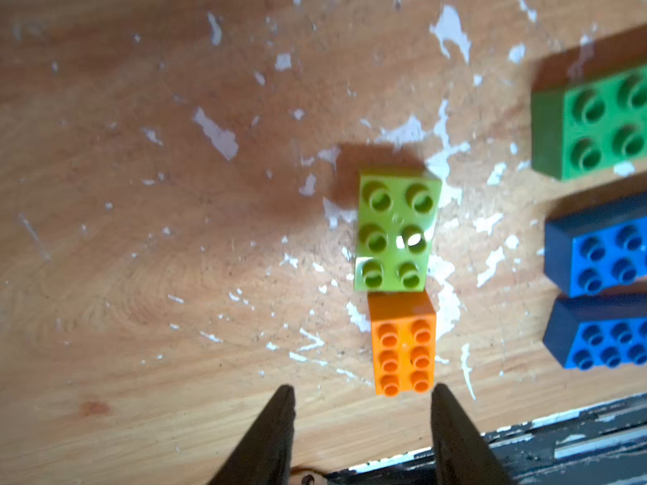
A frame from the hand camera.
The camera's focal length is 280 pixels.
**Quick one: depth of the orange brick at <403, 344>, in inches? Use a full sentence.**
From the viewpoint of this photo, the orange brick at <403, 344> is 5.4 inches away.

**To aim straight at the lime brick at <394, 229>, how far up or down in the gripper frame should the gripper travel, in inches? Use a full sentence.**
The tool-frame vertical offset from the gripper line to the lime brick at <394, 229> comes out to 1.7 inches up.

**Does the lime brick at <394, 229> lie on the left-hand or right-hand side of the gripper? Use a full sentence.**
Relative to my fingers, the lime brick at <394, 229> is on my right.

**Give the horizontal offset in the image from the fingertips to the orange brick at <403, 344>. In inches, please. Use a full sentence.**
Lining my fingers up with the orange brick at <403, 344> takes a sideways move of 0.8 inches right.

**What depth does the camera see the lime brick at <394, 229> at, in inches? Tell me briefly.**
The depth of the lime brick at <394, 229> is 4.4 inches.

